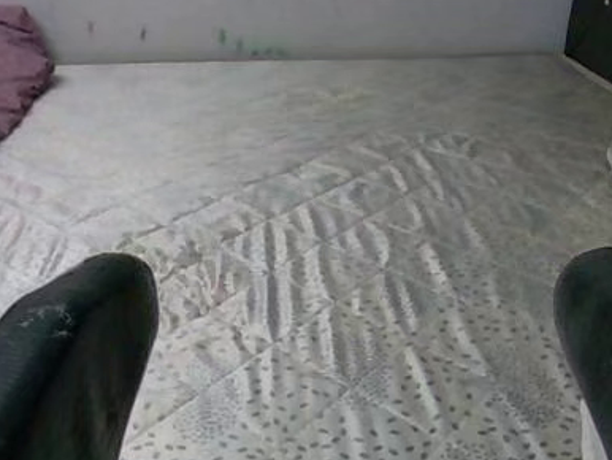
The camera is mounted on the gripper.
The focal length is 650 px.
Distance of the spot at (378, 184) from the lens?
98.5cm from the camera.
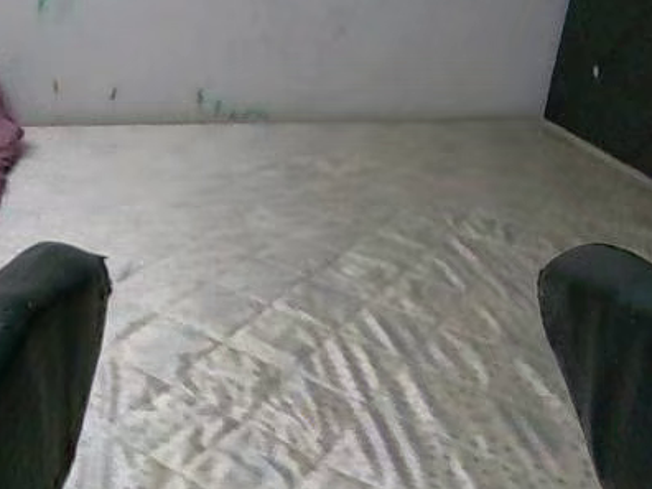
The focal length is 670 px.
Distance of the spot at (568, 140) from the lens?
152.3cm from the camera.
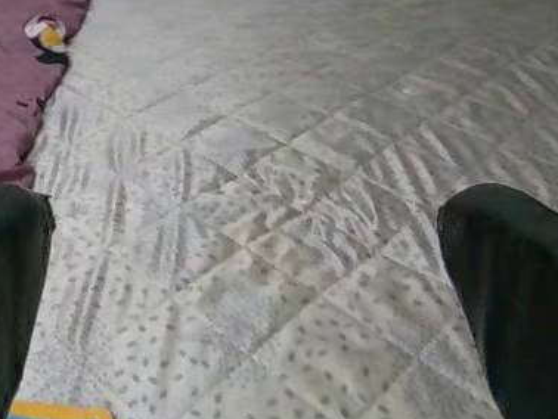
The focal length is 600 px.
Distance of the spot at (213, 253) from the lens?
60.0cm from the camera.
